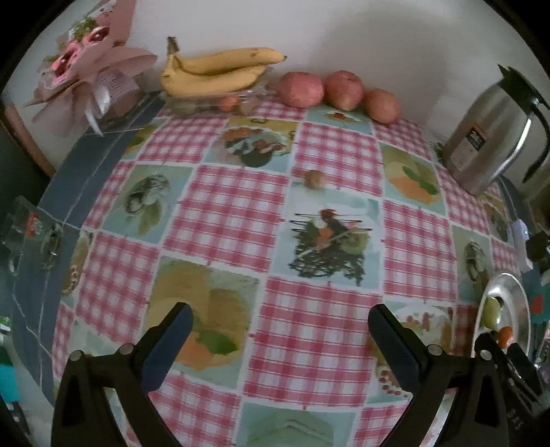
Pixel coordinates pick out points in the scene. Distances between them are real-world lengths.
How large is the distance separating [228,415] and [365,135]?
424mm

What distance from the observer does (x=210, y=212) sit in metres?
0.235

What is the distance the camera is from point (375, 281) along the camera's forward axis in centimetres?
21.0

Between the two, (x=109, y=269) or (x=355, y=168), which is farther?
(x=355, y=168)

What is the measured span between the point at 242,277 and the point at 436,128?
51.5 cm

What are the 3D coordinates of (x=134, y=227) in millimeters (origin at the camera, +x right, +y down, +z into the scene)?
(-185, -18, 224)

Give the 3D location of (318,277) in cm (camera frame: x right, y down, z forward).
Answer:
(4.1, 3.6, 21.1)

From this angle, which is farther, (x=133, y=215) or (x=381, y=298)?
(x=133, y=215)

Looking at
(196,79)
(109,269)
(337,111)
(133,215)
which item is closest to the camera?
(109,269)

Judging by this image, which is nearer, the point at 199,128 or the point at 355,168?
the point at 355,168

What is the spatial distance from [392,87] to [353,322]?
43.4 centimetres

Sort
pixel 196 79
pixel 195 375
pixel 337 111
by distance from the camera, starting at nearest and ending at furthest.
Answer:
1. pixel 195 375
2. pixel 196 79
3. pixel 337 111

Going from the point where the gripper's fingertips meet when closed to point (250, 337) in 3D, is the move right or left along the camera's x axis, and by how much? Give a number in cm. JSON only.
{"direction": "left", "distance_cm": 2.7}

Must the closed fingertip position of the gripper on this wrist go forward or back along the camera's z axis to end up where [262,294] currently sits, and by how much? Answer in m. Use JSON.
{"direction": "forward", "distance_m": 0.072}

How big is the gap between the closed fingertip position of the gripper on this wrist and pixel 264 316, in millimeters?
75

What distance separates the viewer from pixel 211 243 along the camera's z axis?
0.220 meters

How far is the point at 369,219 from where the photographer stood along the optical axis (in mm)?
238

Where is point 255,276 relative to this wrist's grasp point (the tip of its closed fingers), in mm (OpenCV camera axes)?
(-23, 0, 79)

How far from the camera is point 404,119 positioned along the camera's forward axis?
0.340 m

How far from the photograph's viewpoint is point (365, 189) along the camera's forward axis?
25.4 centimetres

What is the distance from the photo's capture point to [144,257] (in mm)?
210

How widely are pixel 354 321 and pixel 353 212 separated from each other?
0.413 ft

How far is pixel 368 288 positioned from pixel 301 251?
0.272ft

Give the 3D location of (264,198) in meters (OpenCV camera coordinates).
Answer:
(-0.017, -0.050, 0.243)

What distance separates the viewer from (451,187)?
0.886ft

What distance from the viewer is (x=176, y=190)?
0.246m

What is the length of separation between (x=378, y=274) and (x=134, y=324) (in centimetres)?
27.7
